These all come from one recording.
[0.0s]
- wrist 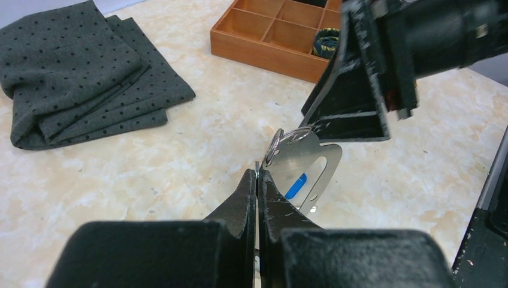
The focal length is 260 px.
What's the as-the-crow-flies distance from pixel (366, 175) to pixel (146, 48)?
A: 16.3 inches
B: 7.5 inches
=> A
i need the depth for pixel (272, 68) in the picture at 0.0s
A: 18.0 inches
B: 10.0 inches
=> A
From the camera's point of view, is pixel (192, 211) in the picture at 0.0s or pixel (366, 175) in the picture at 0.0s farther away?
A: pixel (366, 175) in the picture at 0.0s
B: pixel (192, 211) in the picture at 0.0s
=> A
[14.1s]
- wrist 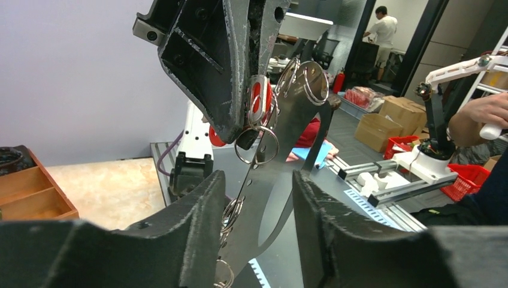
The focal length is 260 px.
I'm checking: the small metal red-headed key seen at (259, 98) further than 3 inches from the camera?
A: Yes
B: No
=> A
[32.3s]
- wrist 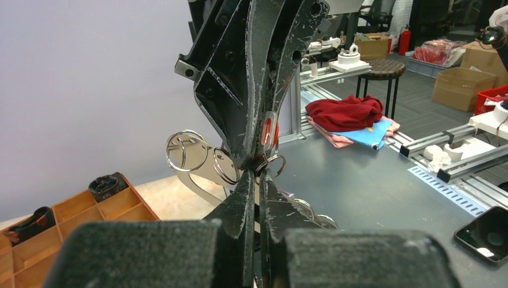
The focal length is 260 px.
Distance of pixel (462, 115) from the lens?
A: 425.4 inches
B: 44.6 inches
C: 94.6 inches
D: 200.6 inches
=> C
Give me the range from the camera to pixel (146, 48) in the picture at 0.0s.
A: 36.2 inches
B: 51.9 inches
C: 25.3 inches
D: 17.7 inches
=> D
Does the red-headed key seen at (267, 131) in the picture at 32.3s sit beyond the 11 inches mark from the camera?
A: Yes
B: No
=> B
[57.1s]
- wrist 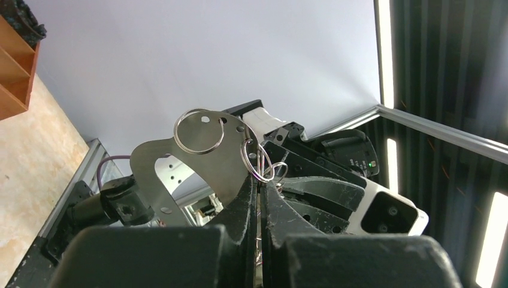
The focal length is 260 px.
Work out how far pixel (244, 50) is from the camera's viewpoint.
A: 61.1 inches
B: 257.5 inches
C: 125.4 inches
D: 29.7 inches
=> D
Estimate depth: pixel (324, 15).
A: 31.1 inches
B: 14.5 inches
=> A
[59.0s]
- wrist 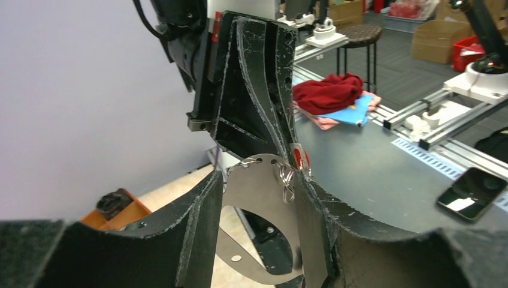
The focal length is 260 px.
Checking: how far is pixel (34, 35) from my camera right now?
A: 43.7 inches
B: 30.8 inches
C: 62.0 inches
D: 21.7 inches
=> D
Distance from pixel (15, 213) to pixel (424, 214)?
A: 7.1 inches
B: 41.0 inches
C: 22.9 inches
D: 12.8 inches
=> B
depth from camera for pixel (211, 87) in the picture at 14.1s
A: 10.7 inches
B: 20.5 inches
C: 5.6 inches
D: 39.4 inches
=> C
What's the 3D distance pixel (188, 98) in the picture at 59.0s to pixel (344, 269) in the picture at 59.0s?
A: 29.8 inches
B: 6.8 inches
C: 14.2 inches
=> A
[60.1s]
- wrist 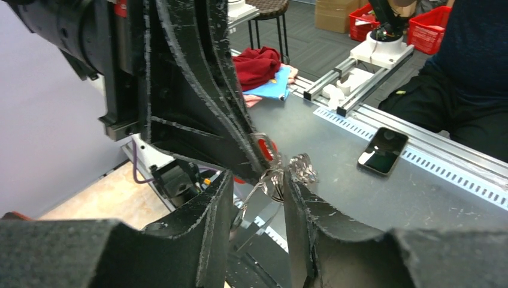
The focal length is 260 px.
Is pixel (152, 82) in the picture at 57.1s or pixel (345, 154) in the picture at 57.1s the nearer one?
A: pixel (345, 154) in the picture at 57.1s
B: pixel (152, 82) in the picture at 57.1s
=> A
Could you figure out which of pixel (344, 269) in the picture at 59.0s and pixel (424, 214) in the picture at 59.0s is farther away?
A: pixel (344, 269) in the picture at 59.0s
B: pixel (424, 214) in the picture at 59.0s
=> B
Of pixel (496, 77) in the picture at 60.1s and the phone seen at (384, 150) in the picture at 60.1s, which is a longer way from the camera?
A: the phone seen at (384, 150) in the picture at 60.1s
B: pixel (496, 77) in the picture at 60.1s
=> B
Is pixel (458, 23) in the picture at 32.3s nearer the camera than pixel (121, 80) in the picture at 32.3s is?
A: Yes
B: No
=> B
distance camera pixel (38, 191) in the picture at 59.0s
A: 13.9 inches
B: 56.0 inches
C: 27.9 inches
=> C
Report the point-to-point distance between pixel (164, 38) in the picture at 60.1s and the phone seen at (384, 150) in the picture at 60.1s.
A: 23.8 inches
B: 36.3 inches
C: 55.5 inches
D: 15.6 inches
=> A
